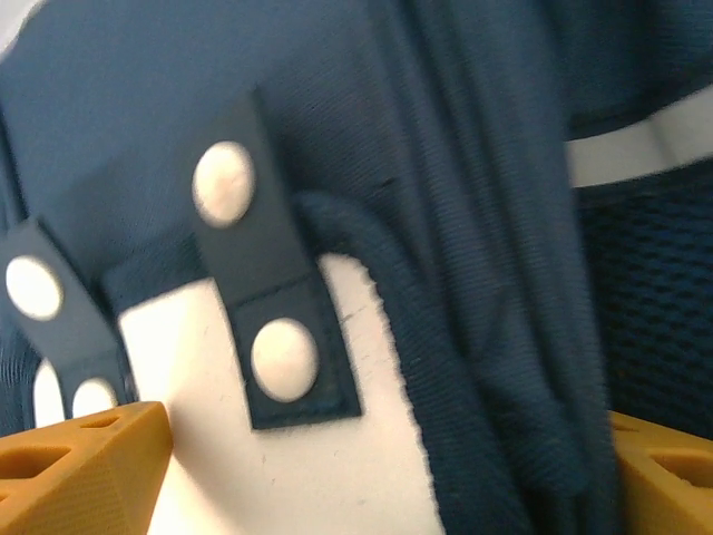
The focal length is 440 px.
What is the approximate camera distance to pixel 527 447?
0.064 meters

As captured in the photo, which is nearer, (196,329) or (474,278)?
(474,278)

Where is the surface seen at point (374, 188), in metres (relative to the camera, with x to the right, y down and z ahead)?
(0.003, -0.014, 0.078)

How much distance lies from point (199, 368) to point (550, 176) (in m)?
0.082

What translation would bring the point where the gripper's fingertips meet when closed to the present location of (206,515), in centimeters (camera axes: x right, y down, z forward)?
(-3.6, 2.2, 0.6)

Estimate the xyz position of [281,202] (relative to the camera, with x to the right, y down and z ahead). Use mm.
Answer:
(-14, -12, 81)

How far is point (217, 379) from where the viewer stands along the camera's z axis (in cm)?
9.6

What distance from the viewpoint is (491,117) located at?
0.068 m

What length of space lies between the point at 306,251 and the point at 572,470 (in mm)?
55

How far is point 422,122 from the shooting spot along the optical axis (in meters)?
0.072

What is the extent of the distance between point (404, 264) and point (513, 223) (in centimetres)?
1.8

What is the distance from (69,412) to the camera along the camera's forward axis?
120 millimetres

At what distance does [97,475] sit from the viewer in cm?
6.9

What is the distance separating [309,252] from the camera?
0.081 metres

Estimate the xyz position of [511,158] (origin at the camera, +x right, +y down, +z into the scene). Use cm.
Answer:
(2.3, -1.7, 6.7)

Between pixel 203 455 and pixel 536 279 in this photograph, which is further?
pixel 203 455

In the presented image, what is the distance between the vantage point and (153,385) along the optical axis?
106 millimetres

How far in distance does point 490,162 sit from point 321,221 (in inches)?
1.22

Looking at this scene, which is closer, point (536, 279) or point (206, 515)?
point (536, 279)

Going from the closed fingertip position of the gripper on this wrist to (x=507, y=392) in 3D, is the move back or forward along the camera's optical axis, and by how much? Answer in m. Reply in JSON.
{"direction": "back", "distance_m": 0.028}

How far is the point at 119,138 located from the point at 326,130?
6.8 centimetres

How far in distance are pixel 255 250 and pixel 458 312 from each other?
40 millimetres

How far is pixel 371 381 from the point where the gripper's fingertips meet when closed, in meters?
0.021

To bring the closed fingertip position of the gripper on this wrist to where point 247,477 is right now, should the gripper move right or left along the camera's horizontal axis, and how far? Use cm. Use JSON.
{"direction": "left", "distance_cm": 2.5}

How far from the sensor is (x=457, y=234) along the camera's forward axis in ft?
0.227
